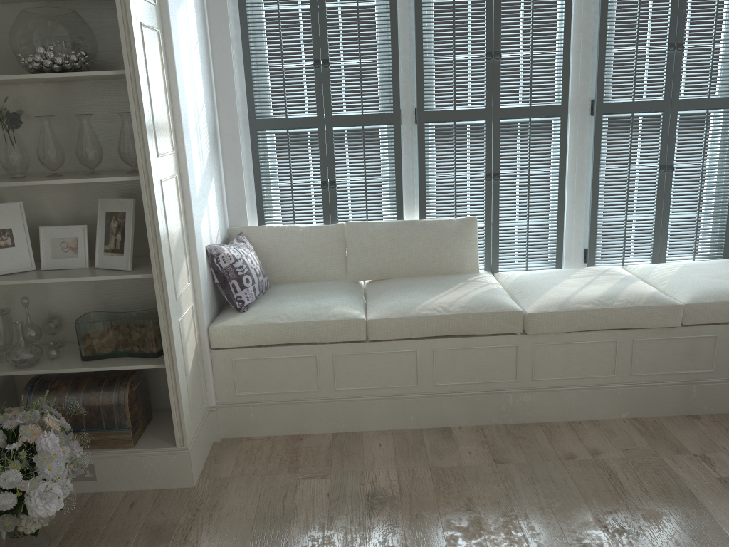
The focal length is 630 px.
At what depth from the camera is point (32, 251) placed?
279 cm

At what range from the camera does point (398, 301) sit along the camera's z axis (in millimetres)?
3260

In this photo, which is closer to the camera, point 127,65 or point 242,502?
point 127,65

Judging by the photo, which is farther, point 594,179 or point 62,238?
point 594,179

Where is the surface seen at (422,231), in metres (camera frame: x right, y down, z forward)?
(0.34, -0.25, 3.66)

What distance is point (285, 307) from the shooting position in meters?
3.24

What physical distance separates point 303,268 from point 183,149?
1063 millimetres

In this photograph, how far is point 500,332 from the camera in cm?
314

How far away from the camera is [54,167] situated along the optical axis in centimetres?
267

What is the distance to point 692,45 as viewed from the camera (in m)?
3.52

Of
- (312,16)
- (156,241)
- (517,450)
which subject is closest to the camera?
(156,241)

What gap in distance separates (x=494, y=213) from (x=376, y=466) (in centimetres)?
165

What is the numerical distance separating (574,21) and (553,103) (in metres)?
0.46

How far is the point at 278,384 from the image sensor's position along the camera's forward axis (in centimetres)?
320

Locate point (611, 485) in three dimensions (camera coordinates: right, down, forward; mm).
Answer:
(1065, 912, 2719)

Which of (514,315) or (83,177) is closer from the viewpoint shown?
(83,177)

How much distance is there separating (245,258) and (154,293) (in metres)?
0.53

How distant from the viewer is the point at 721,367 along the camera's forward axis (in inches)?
127

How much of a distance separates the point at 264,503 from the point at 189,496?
0.35 metres

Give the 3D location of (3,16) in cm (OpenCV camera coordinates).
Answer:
(-154, -109, 268)

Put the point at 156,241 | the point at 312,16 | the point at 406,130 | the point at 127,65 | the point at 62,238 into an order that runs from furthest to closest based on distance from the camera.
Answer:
the point at 406,130
the point at 312,16
the point at 62,238
the point at 156,241
the point at 127,65

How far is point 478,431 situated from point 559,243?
4.25 ft

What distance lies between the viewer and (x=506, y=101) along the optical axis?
3.58 metres
